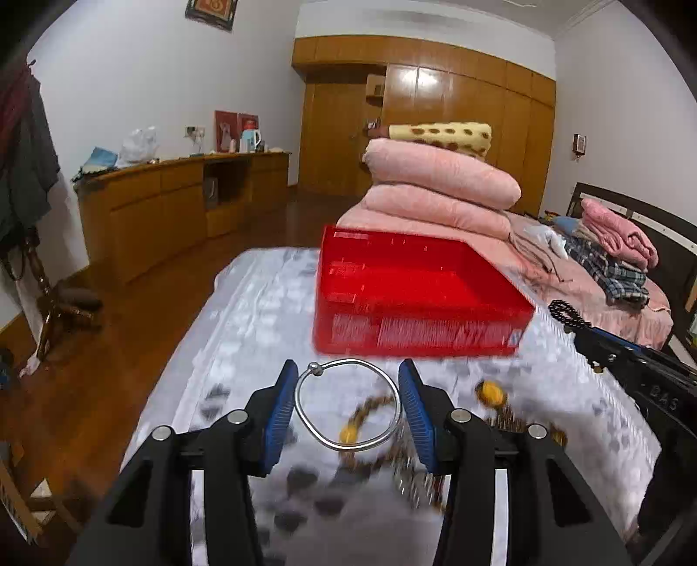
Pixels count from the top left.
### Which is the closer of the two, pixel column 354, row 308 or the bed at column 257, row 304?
pixel column 354, row 308

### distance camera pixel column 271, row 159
225.2cm

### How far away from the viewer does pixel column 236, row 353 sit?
24.5cm

